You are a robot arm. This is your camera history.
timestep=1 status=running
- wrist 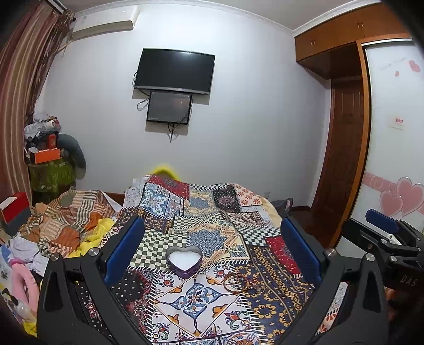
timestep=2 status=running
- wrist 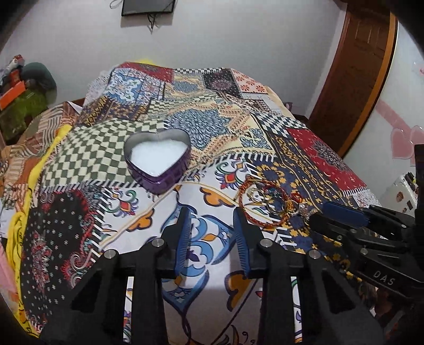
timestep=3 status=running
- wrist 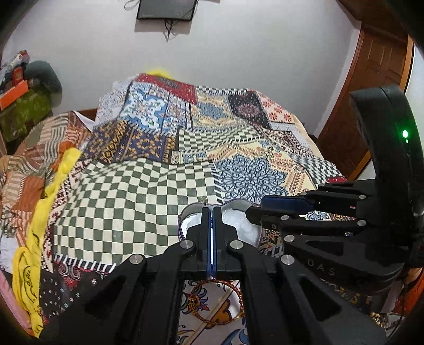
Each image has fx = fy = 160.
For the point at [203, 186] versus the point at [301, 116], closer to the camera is the point at [203, 186].
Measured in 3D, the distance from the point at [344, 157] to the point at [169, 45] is 2.11 m.
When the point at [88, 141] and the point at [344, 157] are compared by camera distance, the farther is the point at [344, 157].
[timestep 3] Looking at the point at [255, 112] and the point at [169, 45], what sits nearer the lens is the point at [255, 112].
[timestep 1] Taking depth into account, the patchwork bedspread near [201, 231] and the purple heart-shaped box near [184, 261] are 0.17 m apart.
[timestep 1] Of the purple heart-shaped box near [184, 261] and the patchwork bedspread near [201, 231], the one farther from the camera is the patchwork bedspread.
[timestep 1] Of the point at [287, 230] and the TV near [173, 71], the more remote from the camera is the TV near [173, 71].
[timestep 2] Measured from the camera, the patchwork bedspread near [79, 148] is 0.22 m away.
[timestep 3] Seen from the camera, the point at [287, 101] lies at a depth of 1.53 m.
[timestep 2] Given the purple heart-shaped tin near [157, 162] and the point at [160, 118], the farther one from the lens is the point at [160, 118].
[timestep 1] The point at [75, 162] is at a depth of 1.25 m.
